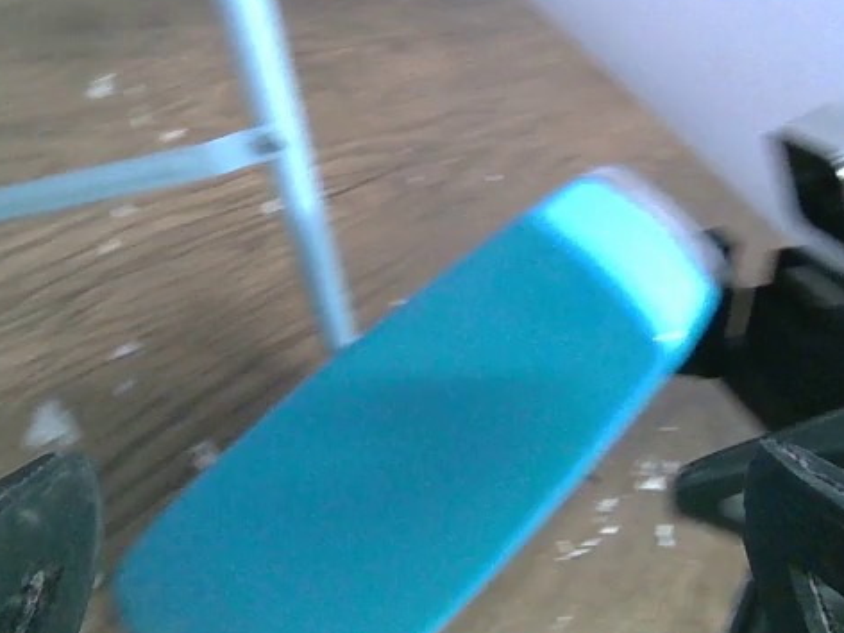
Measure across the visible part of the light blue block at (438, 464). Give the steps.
Actual size ≈ 5.3 cm
Endpoints: (336, 357), (516, 547)
Size in the image = √((516 − 336)² + (547 − 357)²) = 262 px
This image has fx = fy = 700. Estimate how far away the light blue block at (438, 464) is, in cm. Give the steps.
Distance = focal length × actual size / size in the image = 700 × 5.3 / 262 = 14.2 cm
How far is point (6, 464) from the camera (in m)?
0.241
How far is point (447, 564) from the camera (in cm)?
14.3
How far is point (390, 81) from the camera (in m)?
0.513
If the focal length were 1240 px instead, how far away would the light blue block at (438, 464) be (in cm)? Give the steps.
Distance = focal length × actual size / size in the image = 1240 × 5.3 / 262 = 25.1 cm
